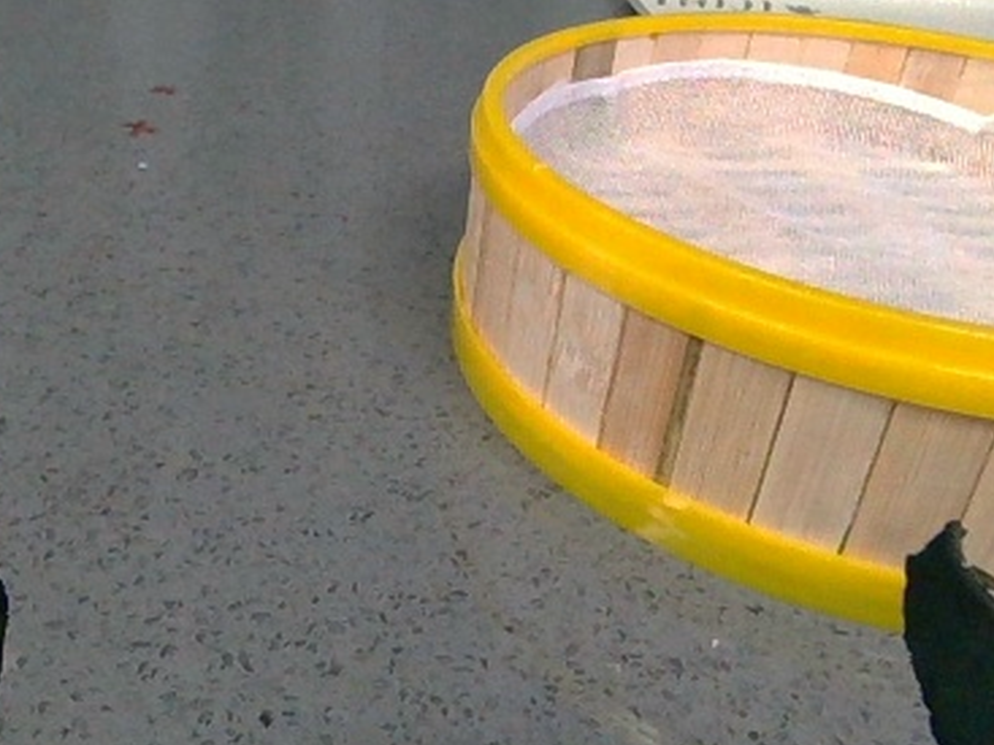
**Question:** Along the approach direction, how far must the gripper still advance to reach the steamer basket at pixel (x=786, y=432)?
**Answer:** The steamer basket at pixel (x=786, y=432): 92 mm.

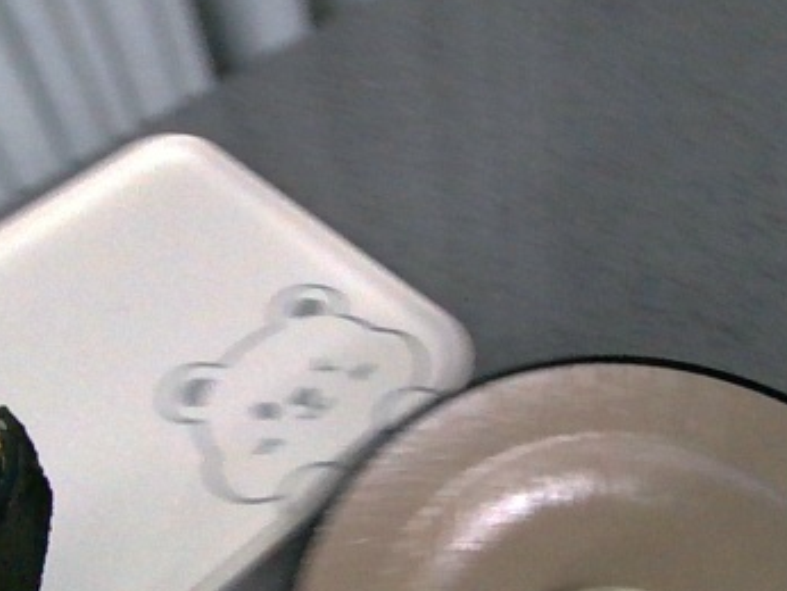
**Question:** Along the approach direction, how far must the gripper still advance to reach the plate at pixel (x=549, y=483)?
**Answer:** The plate at pixel (x=549, y=483): 169 mm.

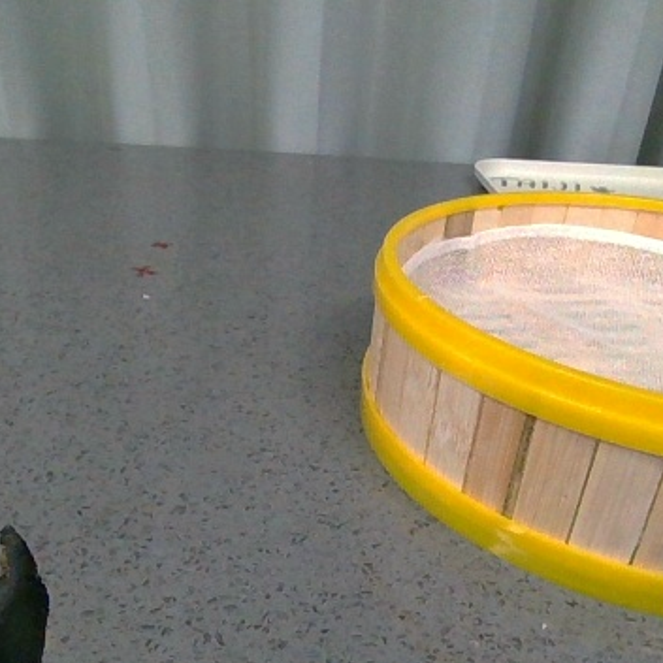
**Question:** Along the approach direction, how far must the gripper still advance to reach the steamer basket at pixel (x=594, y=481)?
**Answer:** The steamer basket at pixel (x=594, y=481): 93 mm.

